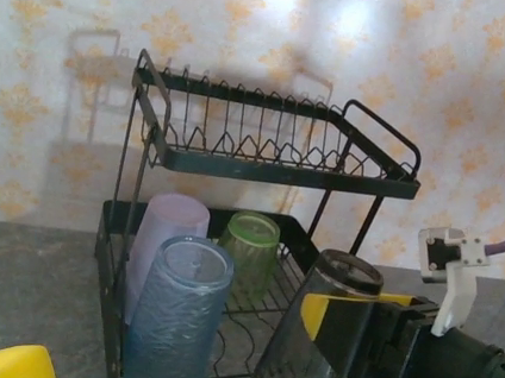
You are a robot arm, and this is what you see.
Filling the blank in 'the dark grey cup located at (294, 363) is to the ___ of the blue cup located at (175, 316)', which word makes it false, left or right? left
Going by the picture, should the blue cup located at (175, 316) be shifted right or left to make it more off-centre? left
